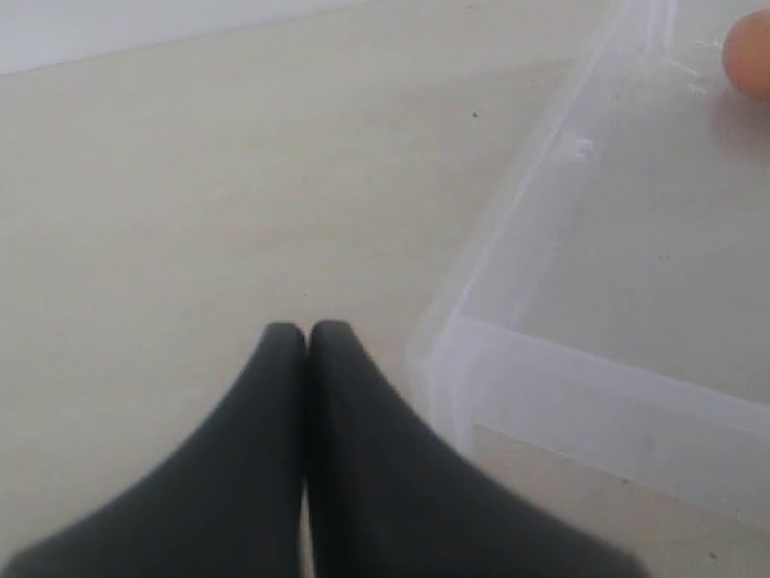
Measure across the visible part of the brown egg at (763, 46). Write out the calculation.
Physical span ≈ 5.0 cm
Endpoints: (763, 9), (763, 99)
Apparent span = 99 - 9 = 90 px
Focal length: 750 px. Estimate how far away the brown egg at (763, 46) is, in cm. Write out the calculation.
Distance = focal length * physical span / apparent span = 750 * 5.0 / 90 = 41.7 cm
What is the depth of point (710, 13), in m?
0.452
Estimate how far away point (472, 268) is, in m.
0.290
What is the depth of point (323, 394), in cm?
9.2
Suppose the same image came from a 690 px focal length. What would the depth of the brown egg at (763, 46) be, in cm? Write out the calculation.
Distance = focal length * physical span / apparent span = 690 * 5.0 / 90 = 38.3 cm
